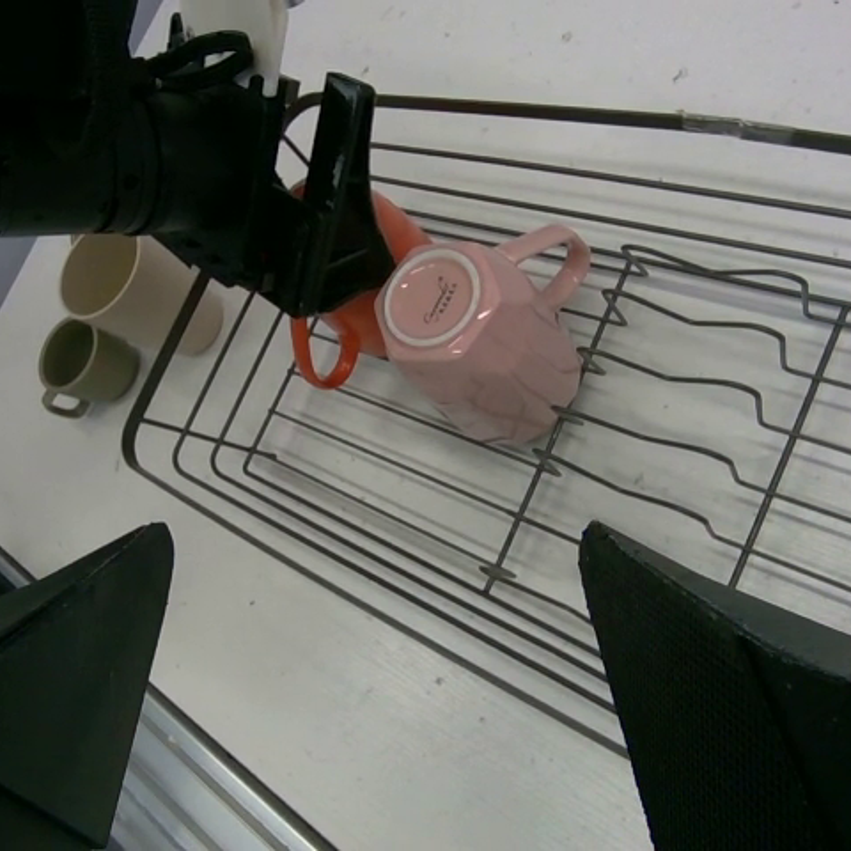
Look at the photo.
Question: Suppose someone mistakenly exchanged the positions of the handle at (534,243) and the orange cup at (353,320). Would the orange cup at (353,320) end up on the right or left of the handle from this camera's view?
A) right
B) left
Answer: A) right

Question: If the arm picks up objects in order from the right of the image to the left, which does it grab first, the orange cup at (353,320) or the handle?
A) the handle
B) the orange cup
Answer: A) the handle

Question: Pushing the dish rack at (743,429) from its left side in the image, would it travel toward the edge or the middle of the photo?
A) the edge
B) the middle
Answer: A) the edge

